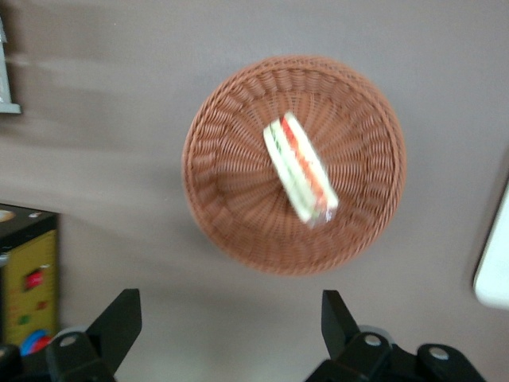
Measured across, the basket seen at column 231, row 215 comes to 29 cm.
As far as I can tell, the sandwich seen at column 301, row 168 is 37 cm from the camera.
